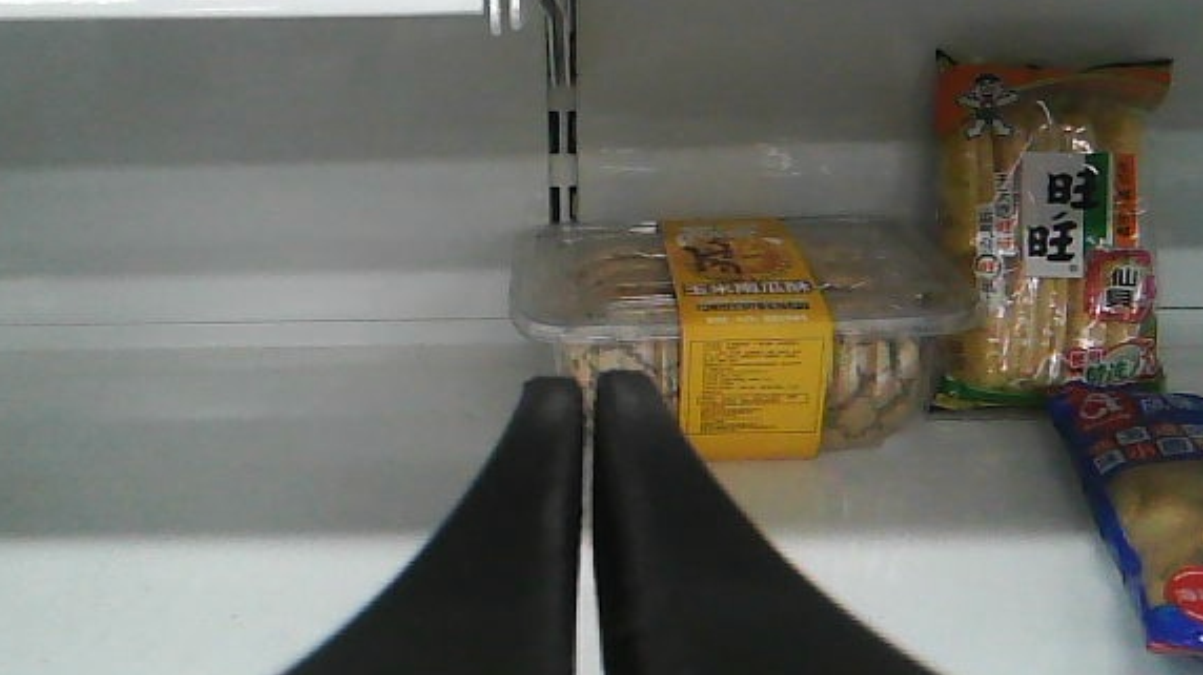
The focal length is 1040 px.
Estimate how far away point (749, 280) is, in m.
0.541
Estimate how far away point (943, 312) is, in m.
0.516
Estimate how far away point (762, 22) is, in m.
0.624
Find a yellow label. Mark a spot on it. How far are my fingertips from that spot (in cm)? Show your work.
Where the fingertips would meet: pixel (584, 448), depth ≈ 12.0 cm
Yellow label: pixel (758, 329), depth ≈ 50.4 cm
Forward = object depth - fingertip depth = 50.4 - 12.0 = 38.4 cm
Right of the fingertips ≈ 8.4 cm
Down from the fingertips ≈ 3.8 cm
Total distance = sqrt(forward^2 + right^2 + down^2) = sqrt(38.4^2 + 8.4^2 + 3.8^2) = 39.5 cm
